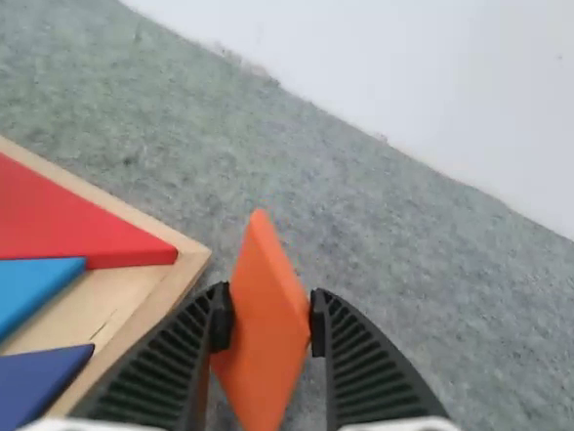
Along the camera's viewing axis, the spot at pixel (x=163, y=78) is 29.4 cm out.
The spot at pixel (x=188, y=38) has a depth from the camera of 35.9 cm.
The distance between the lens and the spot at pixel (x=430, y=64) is 35.3 cm.
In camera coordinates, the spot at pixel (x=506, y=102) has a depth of 35.2 cm.
